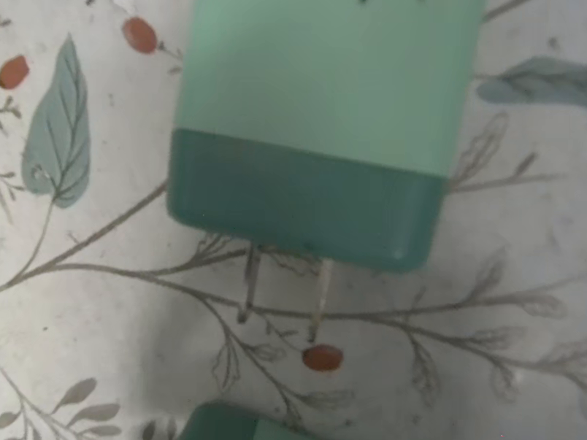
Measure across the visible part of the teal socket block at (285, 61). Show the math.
Physical span: about 3.9 cm
Edges: (188, 42), (464, 97)
Apparent span = sqrt((464 - 188)^2 + (97 - 42)^2) = 281 px
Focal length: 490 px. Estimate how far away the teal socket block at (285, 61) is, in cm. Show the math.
Depth = focal length * physical span / apparent span = 490 * 3.9 / 281 = 6.8 cm
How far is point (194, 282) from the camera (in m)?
0.105
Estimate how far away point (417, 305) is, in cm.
9.5
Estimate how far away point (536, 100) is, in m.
0.084
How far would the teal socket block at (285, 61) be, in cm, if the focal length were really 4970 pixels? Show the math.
Depth = focal length * physical span / apparent span = 4970 * 3.9 / 281 = 69.0 cm
